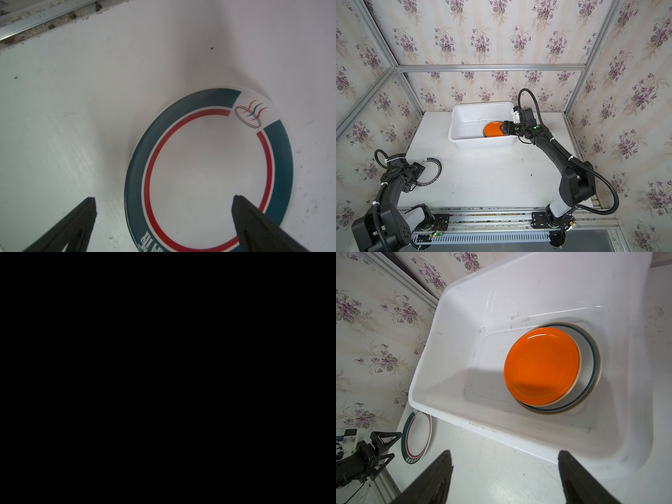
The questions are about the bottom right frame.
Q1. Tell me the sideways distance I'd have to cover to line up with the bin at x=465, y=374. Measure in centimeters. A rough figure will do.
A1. 12 centimeters left

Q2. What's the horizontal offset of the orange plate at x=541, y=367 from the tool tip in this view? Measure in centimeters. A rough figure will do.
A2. 8 centimeters right

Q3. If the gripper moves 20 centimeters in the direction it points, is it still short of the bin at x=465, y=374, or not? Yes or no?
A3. yes

